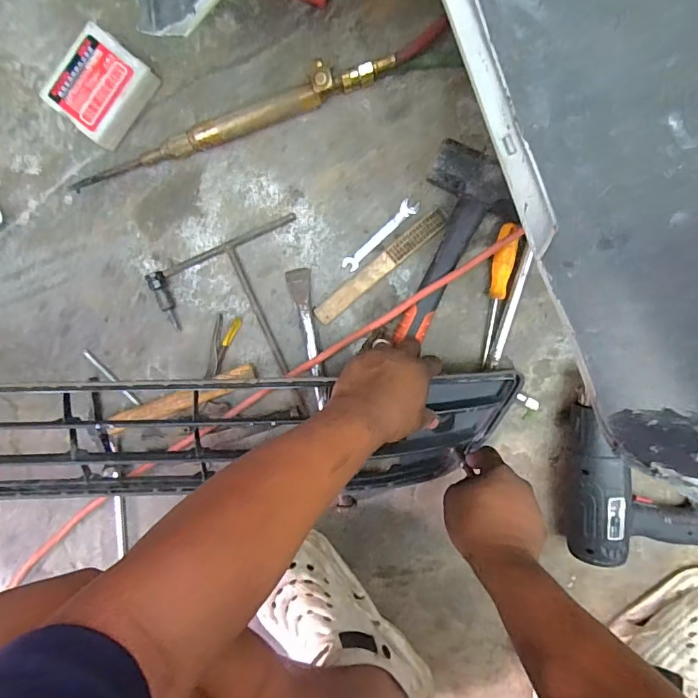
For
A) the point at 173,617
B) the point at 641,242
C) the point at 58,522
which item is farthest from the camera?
the point at 58,522

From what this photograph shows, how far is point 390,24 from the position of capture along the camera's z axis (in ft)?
1.792

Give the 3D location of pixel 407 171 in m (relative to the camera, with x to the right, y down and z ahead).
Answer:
(0.071, -0.217, 0.560)

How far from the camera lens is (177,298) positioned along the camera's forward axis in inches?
22.94

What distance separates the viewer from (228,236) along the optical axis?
0.580m

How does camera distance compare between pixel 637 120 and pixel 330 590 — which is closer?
pixel 637 120

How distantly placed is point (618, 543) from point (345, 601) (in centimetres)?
32.3

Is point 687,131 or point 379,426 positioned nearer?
point 687,131

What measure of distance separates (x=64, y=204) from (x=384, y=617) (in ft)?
2.256

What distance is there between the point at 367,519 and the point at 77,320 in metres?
0.463

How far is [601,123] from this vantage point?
298 mm

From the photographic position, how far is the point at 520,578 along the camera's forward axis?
0.374m

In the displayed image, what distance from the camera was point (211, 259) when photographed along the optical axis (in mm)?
581

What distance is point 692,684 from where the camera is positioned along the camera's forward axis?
52.5 centimetres

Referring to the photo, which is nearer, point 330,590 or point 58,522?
point 330,590

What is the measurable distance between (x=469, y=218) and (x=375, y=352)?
0.634 feet

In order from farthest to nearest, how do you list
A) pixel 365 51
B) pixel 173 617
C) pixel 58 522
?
1. pixel 58 522
2. pixel 365 51
3. pixel 173 617

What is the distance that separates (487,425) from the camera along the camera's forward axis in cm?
57.2

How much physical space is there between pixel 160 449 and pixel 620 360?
1.814 ft

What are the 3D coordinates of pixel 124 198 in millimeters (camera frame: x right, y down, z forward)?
(-288, -193, 581)

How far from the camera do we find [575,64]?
0.303 meters

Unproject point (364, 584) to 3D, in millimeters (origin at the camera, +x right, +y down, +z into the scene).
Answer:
(21, 315, 627)

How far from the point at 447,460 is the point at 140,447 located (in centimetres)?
40.5
